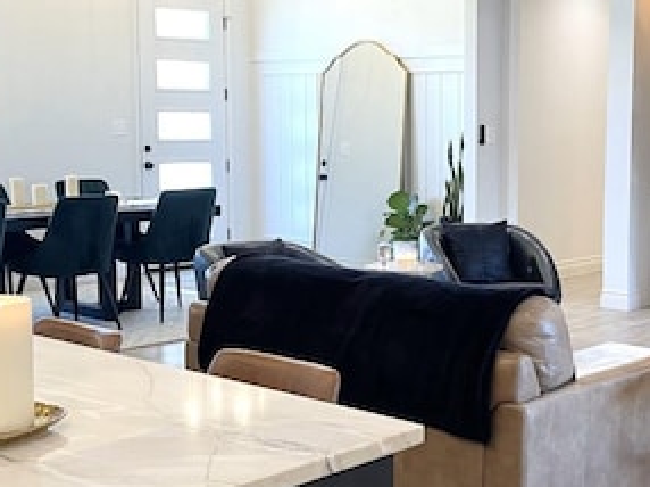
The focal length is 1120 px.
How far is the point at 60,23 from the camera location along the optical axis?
912 centimetres

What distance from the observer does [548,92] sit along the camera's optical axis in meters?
8.96

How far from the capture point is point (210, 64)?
33.5 ft

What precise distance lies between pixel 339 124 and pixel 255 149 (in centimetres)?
115

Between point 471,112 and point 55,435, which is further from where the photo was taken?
point 471,112

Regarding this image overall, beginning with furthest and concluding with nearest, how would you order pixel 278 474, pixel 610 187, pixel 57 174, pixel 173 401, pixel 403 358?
pixel 57 174 > pixel 610 187 > pixel 403 358 > pixel 173 401 > pixel 278 474

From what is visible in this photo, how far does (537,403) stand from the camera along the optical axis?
299 cm

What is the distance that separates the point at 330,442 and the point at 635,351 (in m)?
5.12

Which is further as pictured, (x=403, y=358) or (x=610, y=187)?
(x=610, y=187)

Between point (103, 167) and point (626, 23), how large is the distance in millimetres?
4418

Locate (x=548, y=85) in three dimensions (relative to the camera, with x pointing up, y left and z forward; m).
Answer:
(1.29, -1.82, 8.96)

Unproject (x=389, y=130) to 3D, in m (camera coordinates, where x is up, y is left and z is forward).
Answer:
(0.95, -0.55, 9.48)

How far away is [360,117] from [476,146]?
4.96 feet

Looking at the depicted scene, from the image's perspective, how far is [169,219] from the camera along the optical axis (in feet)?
25.1

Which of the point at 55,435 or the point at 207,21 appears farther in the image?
the point at 207,21

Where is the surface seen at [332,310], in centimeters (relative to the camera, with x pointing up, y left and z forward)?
(-20, -3, 343)

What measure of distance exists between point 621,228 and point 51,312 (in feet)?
13.1

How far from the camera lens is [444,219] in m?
8.94

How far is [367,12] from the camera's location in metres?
9.63

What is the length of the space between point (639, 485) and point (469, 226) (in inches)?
120

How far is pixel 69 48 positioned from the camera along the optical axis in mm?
9173

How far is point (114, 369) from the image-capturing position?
2.12 metres

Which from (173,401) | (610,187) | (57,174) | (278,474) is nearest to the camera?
(278,474)
